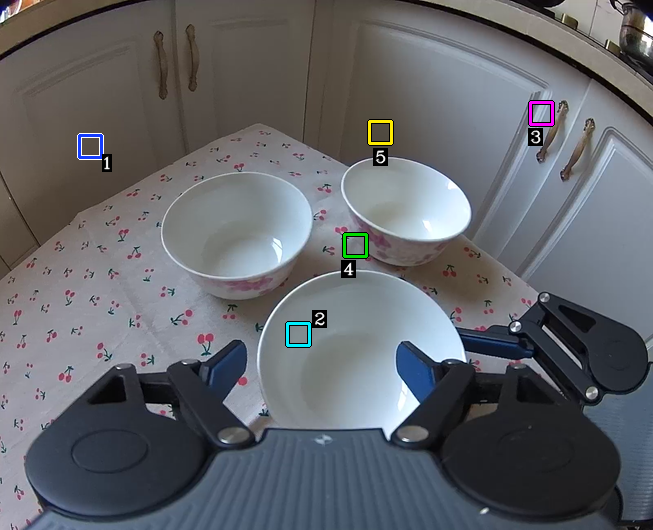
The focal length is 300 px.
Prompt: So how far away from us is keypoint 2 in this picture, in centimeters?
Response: 16.7 cm

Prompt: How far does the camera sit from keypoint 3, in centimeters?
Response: 40.5 cm

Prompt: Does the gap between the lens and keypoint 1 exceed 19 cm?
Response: yes

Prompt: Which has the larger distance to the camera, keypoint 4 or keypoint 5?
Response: keypoint 5

